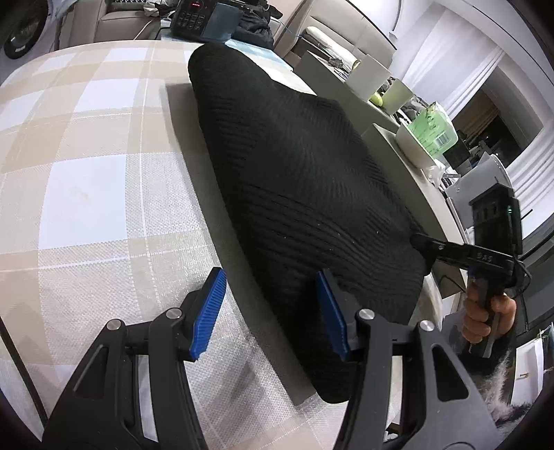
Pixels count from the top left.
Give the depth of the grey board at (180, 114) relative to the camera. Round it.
Approx. 20 centimetres.
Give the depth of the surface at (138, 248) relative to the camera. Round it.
Approx. 12 centimetres.
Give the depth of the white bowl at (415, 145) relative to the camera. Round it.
Approx. 32 centimetres.
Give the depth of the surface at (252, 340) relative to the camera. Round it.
Approx. 12 centimetres.
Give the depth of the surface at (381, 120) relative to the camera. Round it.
Approx. 58 centimetres.
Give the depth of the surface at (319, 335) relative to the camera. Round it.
Approx. 11 centimetres.
